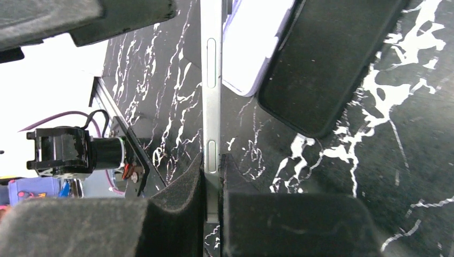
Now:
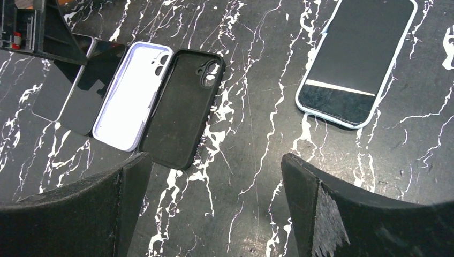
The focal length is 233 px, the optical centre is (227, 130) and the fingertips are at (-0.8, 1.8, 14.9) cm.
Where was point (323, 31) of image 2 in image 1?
out of view
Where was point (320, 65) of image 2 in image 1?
out of view
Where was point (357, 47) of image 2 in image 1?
out of view
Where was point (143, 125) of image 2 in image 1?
[267, 62]
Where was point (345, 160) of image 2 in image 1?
out of view
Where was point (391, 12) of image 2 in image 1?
out of view
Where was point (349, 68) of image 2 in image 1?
out of view
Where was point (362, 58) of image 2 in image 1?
out of view
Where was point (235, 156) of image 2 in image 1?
[423, 136]
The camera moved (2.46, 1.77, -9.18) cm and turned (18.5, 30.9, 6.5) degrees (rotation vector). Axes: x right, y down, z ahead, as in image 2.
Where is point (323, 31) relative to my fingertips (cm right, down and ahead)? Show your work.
Match in image 1: out of view, so can't triangulate
Depth by eye ≈ 25.5 cm
Right of the camera ≈ 10.6 cm
Down from the camera ≈ -11.0 cm
From the fingertips = (right, down, depth) - fingertips = (10.6, -11.0, 25.5) - (-0.8, 1.8, 14.9) = (11.4, -12.8, 10.6) cm
If I closed now, would that point be between the fingertips? no
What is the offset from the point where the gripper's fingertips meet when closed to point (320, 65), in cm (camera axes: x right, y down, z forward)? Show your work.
Match in image 1: out of view, so can't triangulate
Depth by eye ≈ 24.9 cm
Right of the camera = (x - centre x) · depth / focal length = (320 - 227) · 24.9 / 233 = 9.9 cm
Down from the camera = (y - centre y) · depth / focal length = (65 - 130) · 24.9 / 233 = -6.9 cm
From the fingertips = (right, down, depth) - fingertips = (9.9, -6.9, 24.9) - (-0.8, 1.8, 14.9) = (10.7, -8.7, 10.0) cm
If I closed now, would that point be between the fingertips? no
